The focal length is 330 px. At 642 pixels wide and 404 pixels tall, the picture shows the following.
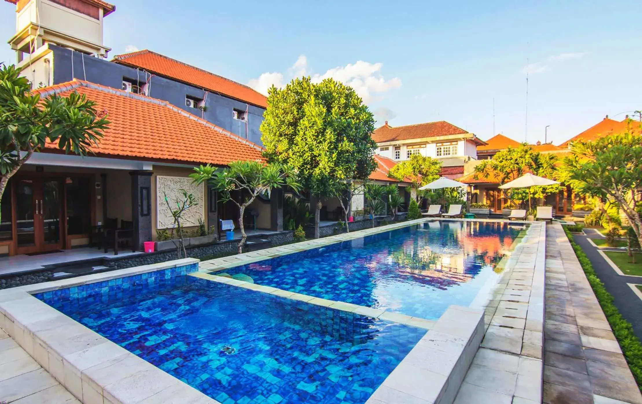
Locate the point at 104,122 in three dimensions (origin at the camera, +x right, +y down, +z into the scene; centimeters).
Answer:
(-373, -137, 565)

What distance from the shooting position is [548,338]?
475 cm

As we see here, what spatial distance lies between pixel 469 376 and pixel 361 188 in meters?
17.4

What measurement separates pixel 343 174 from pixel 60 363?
35.4 ft

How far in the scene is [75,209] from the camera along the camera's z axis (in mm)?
11148

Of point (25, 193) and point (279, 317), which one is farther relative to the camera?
point (25, 193)

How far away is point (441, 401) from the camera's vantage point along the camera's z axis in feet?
9.50

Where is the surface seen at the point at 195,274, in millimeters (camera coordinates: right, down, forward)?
(-3093, 1778, 8070)

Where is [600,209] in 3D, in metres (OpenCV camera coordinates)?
(17.76, 0.48, 20.89)

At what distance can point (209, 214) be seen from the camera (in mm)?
12266

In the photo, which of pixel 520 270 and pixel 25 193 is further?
pixel 25 193

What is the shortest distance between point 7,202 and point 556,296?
14.2 metres

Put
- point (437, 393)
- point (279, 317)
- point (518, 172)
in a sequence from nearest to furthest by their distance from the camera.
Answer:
1. point (437, 393)
2. point (279, 317)
3. point (518, 172)

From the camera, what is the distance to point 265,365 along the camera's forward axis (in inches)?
174

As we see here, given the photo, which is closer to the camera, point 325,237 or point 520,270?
point 520,270

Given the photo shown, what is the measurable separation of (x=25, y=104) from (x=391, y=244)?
11.8m

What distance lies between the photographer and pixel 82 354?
11.9 feet

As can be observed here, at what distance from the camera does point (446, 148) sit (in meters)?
37.9

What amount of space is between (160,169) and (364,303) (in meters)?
8.01

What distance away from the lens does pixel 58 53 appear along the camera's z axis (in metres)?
15.4

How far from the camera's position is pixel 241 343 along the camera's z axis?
4.98 m

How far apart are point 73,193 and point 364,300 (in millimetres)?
10484

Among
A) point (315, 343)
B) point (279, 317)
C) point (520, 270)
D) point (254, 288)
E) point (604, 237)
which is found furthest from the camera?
point (604, 237)
